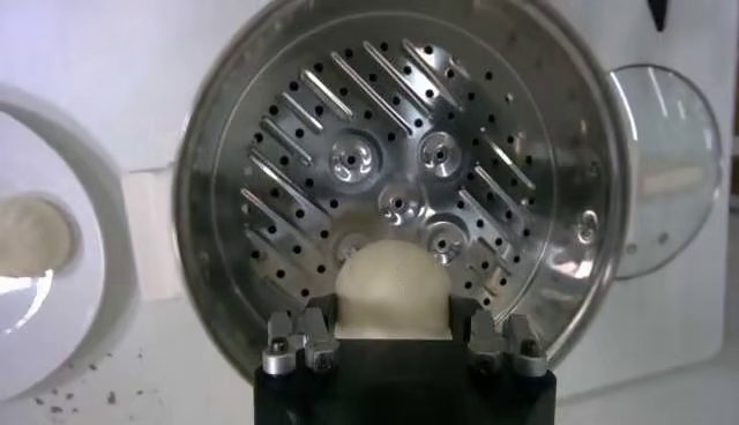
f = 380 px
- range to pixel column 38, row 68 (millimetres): 363
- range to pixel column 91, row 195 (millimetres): 375
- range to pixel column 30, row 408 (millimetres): 409
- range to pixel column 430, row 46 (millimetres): 287
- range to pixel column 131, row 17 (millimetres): 372
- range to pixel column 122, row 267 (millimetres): 405
